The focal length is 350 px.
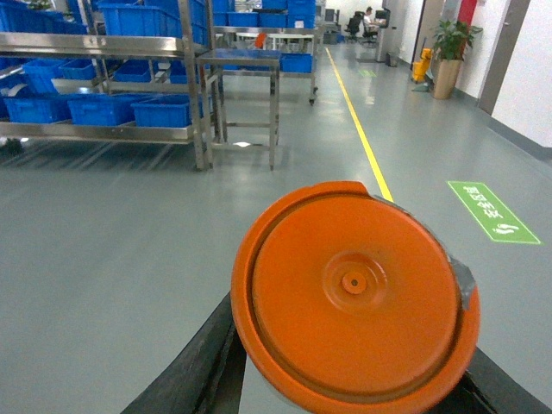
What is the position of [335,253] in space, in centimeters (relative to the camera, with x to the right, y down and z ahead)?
(1.1, 0.7, 6.8)

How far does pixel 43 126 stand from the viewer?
227.6cm

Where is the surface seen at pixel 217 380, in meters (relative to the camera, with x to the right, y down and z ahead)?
(-0.012, 0.031, 0.066)

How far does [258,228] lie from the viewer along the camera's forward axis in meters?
0.071

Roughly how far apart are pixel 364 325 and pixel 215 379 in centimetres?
3.0

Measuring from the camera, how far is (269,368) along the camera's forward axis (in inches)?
2.50

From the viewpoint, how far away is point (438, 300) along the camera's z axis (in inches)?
2.60

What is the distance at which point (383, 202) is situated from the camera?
0.242ft

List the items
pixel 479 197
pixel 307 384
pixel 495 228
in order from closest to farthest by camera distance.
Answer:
pixel 307 384 → pixel 495 228 → pixel 479 197

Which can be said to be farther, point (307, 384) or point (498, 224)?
point (498, 224)

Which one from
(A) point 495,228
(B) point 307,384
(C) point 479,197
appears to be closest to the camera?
(B) point 307,384

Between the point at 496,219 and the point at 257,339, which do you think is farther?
the point at 496,219

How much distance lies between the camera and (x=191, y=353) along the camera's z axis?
0.067 m

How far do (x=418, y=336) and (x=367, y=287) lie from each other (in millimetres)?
13

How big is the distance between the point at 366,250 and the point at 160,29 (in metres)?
2.304

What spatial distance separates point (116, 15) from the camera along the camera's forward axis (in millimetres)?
1922

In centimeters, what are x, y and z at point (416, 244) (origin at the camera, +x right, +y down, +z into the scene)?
(2.6, 0.6, 6.7)

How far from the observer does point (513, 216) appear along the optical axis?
2.084 metres

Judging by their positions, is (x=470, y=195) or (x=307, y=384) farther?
(x=470, y=195)

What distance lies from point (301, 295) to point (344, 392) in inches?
0.74

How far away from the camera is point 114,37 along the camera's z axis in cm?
195.8

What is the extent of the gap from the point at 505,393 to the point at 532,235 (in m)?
2.282
